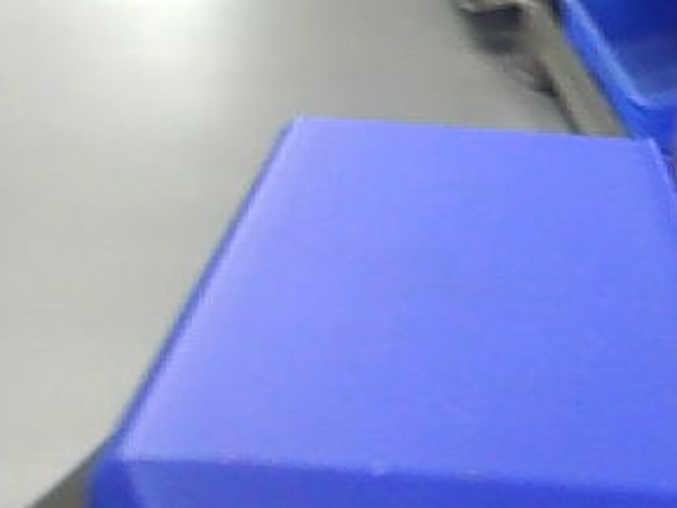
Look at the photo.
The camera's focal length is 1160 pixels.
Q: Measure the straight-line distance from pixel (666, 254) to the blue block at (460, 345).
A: 26 millimeters
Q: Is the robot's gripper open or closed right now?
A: Can't tell from this view.
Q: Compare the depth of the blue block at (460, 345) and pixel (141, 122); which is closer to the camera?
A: the blue block at (460, 345)
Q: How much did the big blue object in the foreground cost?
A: Can't tell from a photo.
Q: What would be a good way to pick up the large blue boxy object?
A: Grip it evenly on two opposite sides and lift it slowly, since its faces look smooth.
